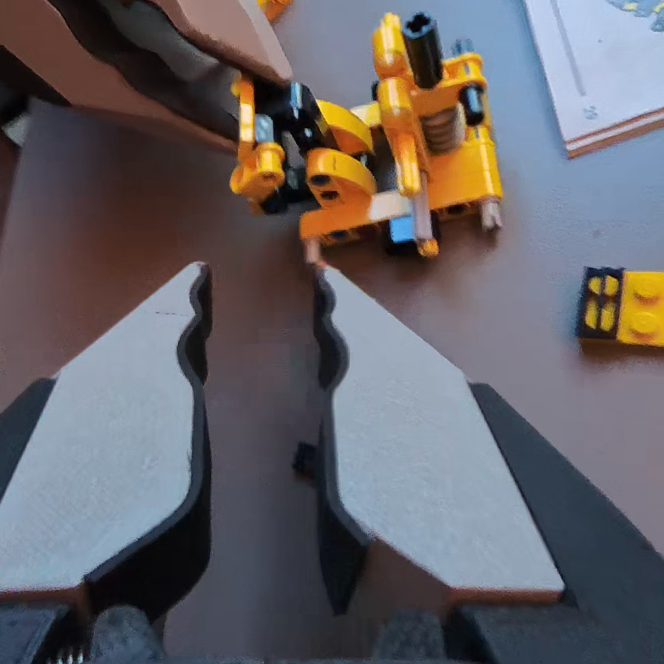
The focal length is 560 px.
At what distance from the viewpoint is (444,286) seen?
0.499ft

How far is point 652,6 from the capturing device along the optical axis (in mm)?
148

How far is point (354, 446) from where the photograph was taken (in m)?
0.08

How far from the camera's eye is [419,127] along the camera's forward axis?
0.457 ft

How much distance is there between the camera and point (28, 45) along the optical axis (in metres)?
0.16

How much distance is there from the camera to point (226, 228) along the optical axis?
197mm

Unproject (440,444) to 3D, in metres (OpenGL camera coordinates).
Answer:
(0.015, -0.017, -0.086)

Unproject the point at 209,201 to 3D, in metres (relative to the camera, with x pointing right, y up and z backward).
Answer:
(-0.047, 0.049, -0.205)

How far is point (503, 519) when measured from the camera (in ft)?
0.25

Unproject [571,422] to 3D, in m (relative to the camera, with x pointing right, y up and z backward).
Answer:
(0.051, -0.020, -0.129)

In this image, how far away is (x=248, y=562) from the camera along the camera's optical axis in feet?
0.50

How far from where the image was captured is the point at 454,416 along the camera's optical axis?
0.09 m
